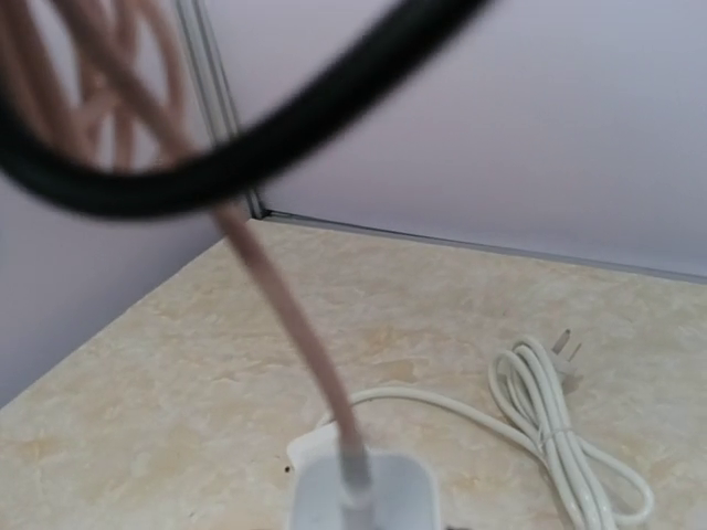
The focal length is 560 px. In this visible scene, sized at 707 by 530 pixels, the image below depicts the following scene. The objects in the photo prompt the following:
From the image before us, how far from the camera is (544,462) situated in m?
0.328

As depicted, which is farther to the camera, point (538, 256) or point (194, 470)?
point (538, 256)

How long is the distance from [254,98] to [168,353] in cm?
34.9

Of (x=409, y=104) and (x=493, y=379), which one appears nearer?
(x=493, y=379)

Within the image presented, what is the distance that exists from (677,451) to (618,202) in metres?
0.263

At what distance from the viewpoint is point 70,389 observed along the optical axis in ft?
1.659

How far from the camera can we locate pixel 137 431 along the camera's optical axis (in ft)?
1.447

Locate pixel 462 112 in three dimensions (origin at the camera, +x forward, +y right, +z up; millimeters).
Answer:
(555, 116, 155)

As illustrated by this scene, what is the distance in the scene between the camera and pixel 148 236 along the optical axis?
682mm

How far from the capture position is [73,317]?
1.980 feet

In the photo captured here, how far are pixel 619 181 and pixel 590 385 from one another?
213 mm

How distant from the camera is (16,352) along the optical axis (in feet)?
1.792

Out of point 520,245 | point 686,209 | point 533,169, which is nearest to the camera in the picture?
point 686,209

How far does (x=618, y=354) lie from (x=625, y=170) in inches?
7.18

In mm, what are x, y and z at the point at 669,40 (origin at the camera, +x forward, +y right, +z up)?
(410, 267, 186)

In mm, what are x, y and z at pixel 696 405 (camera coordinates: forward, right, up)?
(352, 245, -99)

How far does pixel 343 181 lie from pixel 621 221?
1.085 ft

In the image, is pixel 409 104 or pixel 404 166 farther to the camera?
pixel 404 166

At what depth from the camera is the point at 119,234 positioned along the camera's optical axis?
645 millimetres

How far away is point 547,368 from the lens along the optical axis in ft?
1.185

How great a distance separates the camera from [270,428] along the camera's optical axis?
419 millimetres

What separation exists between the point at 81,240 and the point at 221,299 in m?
0.179

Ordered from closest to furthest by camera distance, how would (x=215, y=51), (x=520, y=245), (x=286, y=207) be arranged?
(x=520, y=245)
(x=215, y=51)
(x=286, y=207)
